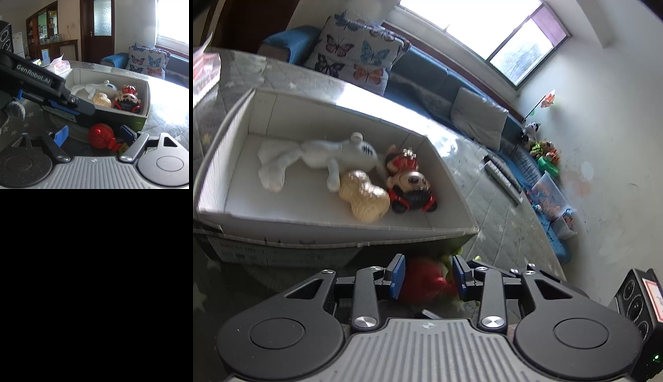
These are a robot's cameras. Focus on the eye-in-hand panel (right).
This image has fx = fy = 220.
> Judging by the image, how wide do you think the peanut-shaped toy at [365, 196] is? (in cm) Roughly is fine.
approximately 4 cm
> i need the depth for the peanut-shaped toy at [365, 196]
(in cm) Roughly is fine.
approximately 23 cm
> If you stretched a string from the red round toy at [424, 279] straight to the open cardboard box at [331, 225], how long would it be? (in cm) Roughly is fine.
approximately 10 cm
